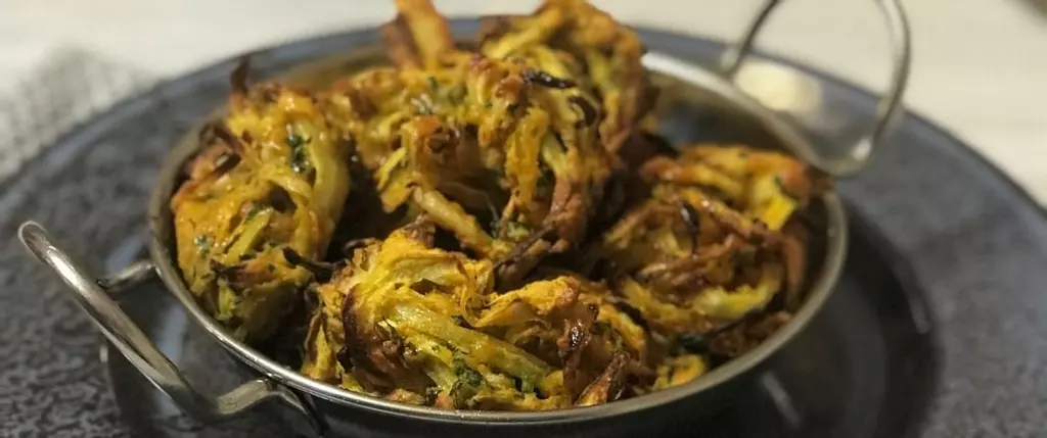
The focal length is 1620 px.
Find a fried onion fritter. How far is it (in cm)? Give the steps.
Position in the image: (259, 207)
Opposite edges: (229, 326), (290, 88)
Size in the image = √((290 - 229)² + (326 - 88)²) = 246 px
True size ≈ 5.3 cm
Depth = focal length × true size / size in the image = 1620 × 5.3 / 246 = 34.9 cm
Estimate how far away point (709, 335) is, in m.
0.355
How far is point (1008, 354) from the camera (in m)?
0.389
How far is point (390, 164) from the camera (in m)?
0.356
